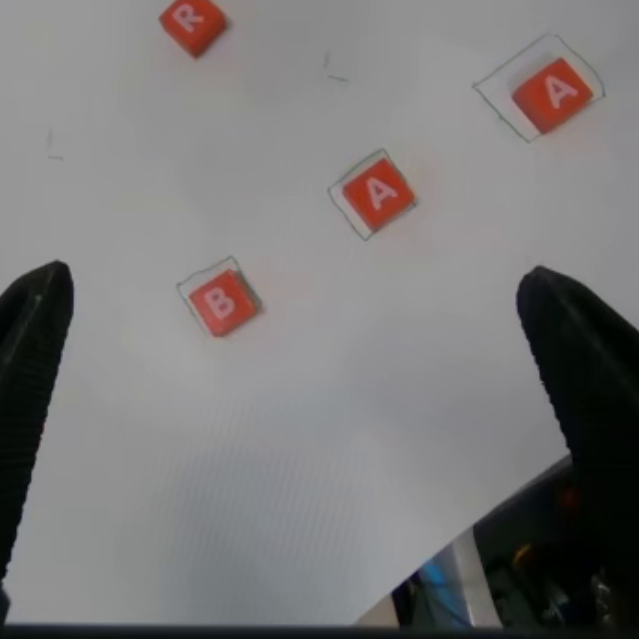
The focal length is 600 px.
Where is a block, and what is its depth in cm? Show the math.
Position in the image: (553, 94)
Edges: (535, 74), (569, 117)
Apparent span = sqrt((569 - 535)^2 + (117 - 74)^2) = 55 px
Physical span ≈ 3.2 cm
Depth = focal length * physical span / apparent span = 600 * 3.2 / 55 = 34.9 cm
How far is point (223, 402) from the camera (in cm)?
36.1
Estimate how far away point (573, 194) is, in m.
0.345
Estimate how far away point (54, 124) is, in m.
0.390
